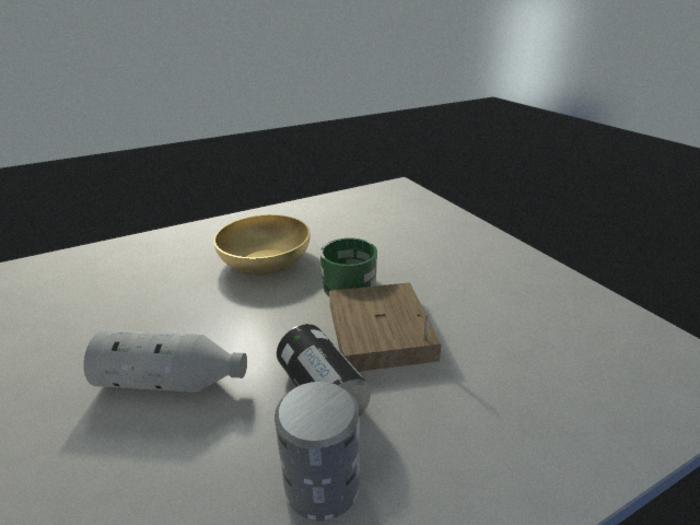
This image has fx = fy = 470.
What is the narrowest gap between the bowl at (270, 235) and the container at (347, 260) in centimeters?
~4.2 cm
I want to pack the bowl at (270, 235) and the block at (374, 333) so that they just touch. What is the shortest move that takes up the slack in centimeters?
~9.9 cm
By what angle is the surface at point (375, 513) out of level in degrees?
~0°
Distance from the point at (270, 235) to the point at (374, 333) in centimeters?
~35.1 cm
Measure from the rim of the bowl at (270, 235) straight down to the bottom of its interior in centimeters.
~5.4 cm
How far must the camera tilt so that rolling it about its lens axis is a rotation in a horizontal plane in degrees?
~59°
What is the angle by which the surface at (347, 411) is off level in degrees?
~0°
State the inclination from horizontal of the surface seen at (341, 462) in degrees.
~90°
